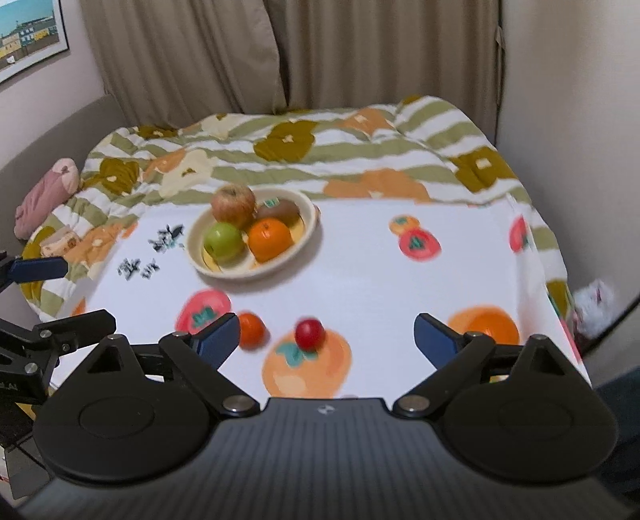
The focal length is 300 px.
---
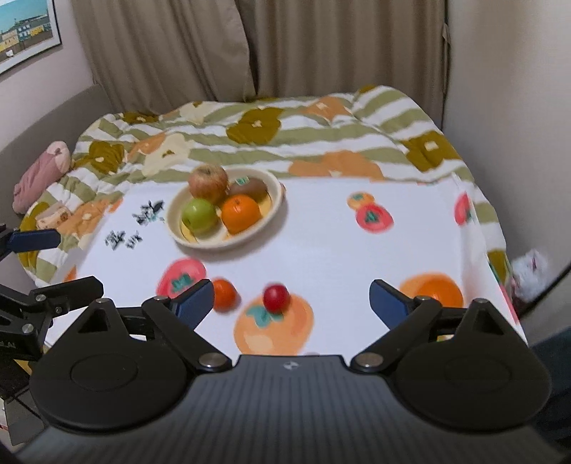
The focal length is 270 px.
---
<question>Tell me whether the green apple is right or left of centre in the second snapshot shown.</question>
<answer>left</answer>
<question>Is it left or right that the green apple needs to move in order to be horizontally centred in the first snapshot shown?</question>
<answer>right</answer>
